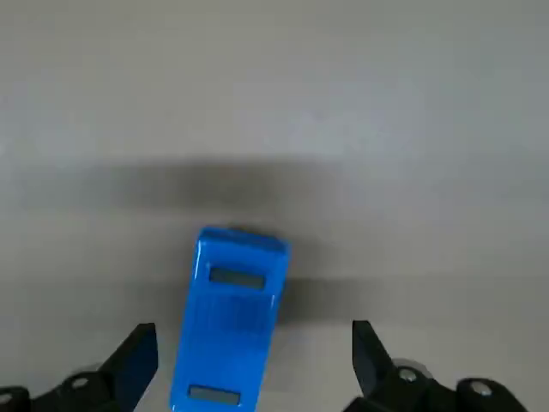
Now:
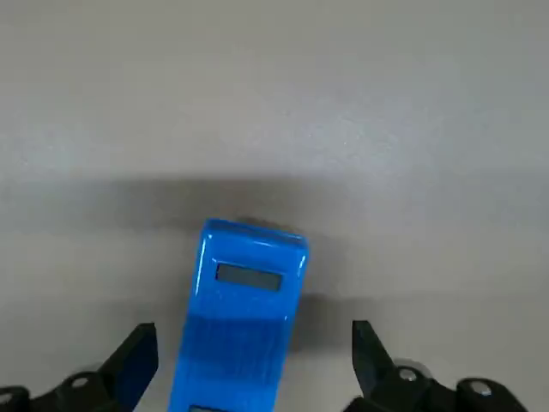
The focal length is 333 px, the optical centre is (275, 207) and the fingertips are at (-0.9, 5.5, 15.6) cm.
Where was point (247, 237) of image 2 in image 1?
[236, 244]
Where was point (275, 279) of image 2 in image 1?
[260, 279]
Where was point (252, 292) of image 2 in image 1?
[241, 291]
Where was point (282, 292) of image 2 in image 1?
[266, 290]
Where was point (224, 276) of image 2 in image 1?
[216, 278]
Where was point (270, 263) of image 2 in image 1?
[256, 266]
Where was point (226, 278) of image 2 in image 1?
[218, 279]
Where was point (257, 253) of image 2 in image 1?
[245, 258]
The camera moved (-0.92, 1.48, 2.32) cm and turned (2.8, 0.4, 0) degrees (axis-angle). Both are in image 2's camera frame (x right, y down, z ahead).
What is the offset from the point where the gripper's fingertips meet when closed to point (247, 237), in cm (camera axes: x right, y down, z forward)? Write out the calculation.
Same point in image 1: (236, 244)
Lens distortion: small
Corrected for the turn = (236, 244) rotated by (-2.8, -0.4, 0) degrees = (233, 261)
Disparity in y = 261 - 237 = 24 px
Pixels from centre = 261 - 207 = 54 px
Depth = (focal length * move down - pixels from centre * move ahead) / disparity = (333 * 1.48 - 54 * 2.32) / 24 = (492.84 - 125.28) / 24 = 367.56 / 24 = 15.3 cm
Right of the camera = (x - centre x) * depth / focal length = (247 - 275) * 15.3 / 333 = -1.3 cm
Down from the camera = (y - centre y) * depth / focal length = (237 - 207) * 15.3 / 333 = 1.4 cm
From the fingertips = (right, down, depth) - fingertips = (-1.3, 1.4, 15.3) - (-0.9, 5.5, 15.6) = (-0.4, -4.1, -0.3) cm
Between the fingers? no
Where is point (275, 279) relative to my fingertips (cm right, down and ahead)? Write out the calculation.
Same point in image 1: (260, 279)
Lens distortion: small
Corrected for the turn = (260, 279) rotated by (-2.8, -0.4, 0) degrees = (257, 296)
Disparity in x = 257 - 275 = -18 px
Pixels from centre = 257 - 275 = -18 px
Depth = (focal length * move right - pixels from centre * move ahead) / disparity = (333 * (-0.92) - (-18) * 2.32) / (-18) = (-306.36 - (-41.76)) / (-18) = -264.6 / (-18) = 14.7 cm
Right of the camera = (x - centre x) * depth / focal length = (275 - 275) * 14.7 / 333 = 0.0 cm
Down from the camera = (y - centre y) * depth / focal length = (279 - 207) * 14.7 / 333 = 3.2 cm
From the fingertips = (right, down, depth) - fingertips = (0.0, 3.2, 14.7) - (-0.9, 5.5, 15.6) = (0.9, -2.3, -0.9) cm
Between the fingers? no
